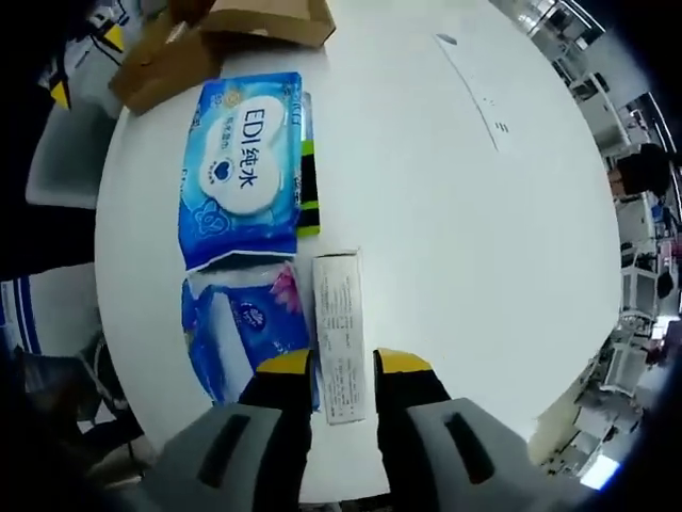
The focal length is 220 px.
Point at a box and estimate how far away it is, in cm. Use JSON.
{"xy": [335, 271], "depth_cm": 13.1}
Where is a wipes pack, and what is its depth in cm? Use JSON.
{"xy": [240, 207], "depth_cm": 15.6}
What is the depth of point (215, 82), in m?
0.146
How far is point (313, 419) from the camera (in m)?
0.179
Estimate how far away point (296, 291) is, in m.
0.155
